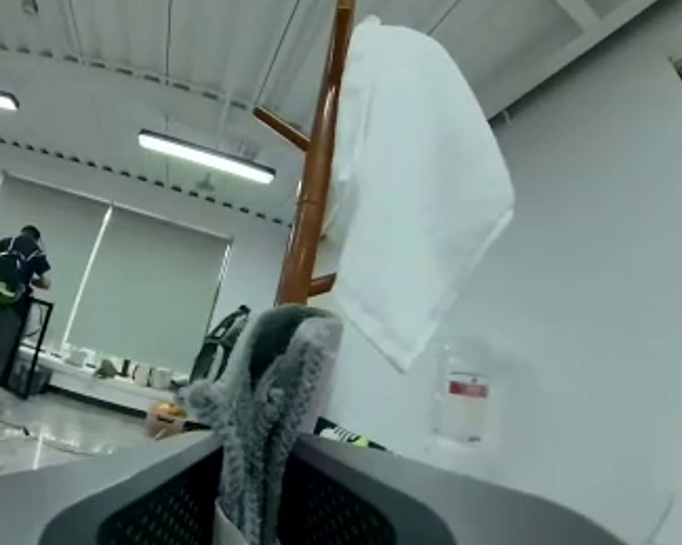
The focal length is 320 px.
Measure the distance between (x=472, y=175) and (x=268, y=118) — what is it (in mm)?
243

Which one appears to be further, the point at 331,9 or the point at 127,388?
the point at 127,388

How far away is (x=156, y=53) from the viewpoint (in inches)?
67.29

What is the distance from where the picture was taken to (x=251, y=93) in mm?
2109

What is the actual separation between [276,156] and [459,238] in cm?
285.5

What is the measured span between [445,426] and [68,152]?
454.9cm

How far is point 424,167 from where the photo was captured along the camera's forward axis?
0.283 m

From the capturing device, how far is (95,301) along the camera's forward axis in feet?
9.925

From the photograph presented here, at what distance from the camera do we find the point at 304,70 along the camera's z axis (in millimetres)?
1902

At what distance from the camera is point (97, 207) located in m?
3.186

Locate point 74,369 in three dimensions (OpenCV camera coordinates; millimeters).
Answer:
(-2890, 1105, 2635)

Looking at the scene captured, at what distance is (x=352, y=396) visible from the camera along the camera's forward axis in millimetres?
2493

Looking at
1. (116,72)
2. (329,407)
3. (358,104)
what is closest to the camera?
(358,104)

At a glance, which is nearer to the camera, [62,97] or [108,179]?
[62,97]

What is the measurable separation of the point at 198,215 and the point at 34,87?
2384mm

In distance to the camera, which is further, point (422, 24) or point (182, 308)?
point (182, 308)

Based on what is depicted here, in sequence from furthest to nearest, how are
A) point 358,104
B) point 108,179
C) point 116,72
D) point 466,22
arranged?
point 108,179 → point 116,72 → point 466,22 → point 358,104

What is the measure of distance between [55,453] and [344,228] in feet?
8.367

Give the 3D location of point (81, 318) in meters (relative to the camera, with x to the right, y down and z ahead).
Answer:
(-3.012, 0.555, 2.905)

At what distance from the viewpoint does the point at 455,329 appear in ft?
6.103

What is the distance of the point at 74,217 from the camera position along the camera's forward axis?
301.9 cm

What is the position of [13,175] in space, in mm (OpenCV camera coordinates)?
(-4088, -1325, 2621)

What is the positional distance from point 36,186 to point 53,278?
130.3 cm
